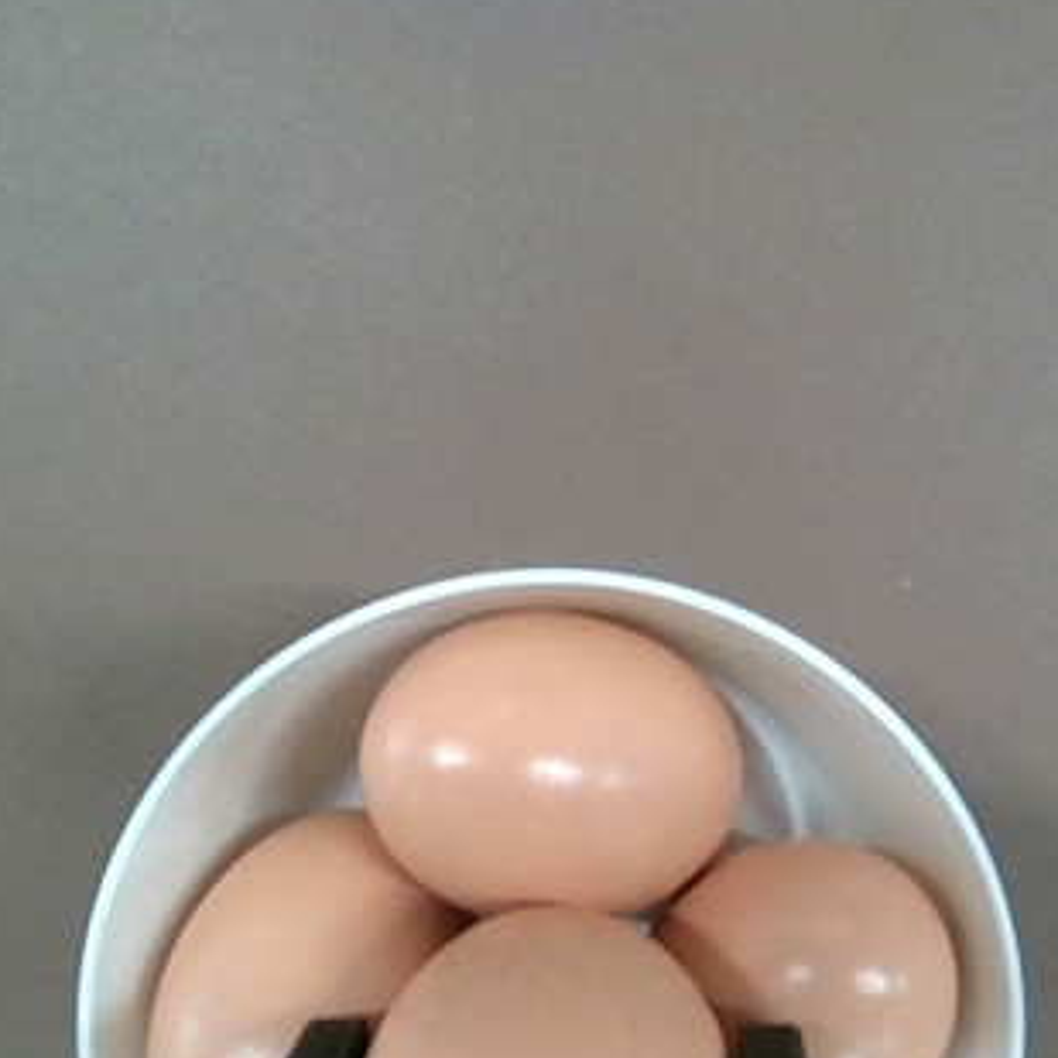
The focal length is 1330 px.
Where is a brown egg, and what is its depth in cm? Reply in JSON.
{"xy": [549, 754], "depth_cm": 15.6}
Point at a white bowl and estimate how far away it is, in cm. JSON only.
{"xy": [837, 765], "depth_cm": 18.7}
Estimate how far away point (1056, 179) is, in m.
0.205
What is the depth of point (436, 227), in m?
0.202
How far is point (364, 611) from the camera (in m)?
0.159
